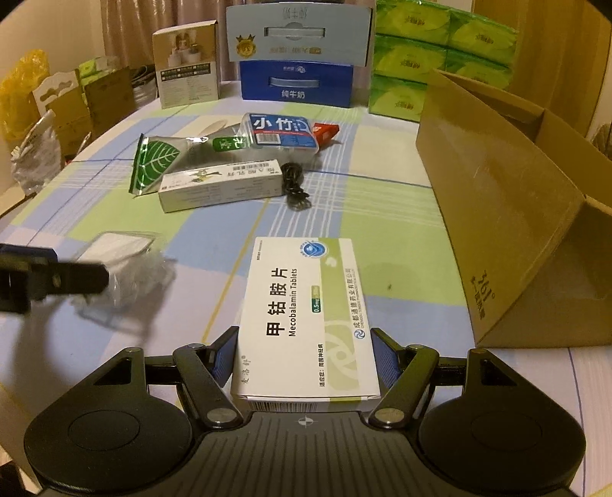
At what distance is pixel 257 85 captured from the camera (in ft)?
1.610

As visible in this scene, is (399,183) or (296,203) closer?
(296,203)

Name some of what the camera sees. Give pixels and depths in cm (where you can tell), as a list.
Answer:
- green leaf-print pouch (153, 164): 28.6 cm
- long white carton (222, 185): 26.3 cm
- coiled black cable (295, 185)
- blue-labelled clear pack (281, 132)
- open cardboard box (497, 214): 15.8 cm
- checked tablecloth (402, 245): 24.3 cm

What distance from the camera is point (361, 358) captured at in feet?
0.395

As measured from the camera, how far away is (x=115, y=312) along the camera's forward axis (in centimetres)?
18.3

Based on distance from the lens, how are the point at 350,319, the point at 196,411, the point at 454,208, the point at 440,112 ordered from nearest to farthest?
1. the point at 196,411
2. the point at 350,319
3. the point at 454,208
4. the point at 440,112

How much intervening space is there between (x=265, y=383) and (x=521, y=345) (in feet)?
0.613

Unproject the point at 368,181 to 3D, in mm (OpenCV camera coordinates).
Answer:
(72, -96, 313)

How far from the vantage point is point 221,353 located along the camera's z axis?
0.343ft

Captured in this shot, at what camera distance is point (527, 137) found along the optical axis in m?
0.318

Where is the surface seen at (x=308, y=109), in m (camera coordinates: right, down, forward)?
(0.007, -0.286, 0.475)

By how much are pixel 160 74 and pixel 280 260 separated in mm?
563

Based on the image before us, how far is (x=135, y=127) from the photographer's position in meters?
0.442

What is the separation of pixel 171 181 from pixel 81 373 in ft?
0.655

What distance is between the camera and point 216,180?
26.0cm

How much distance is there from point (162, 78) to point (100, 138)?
17.8 centimetres

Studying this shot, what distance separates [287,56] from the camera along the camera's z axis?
43.6cm
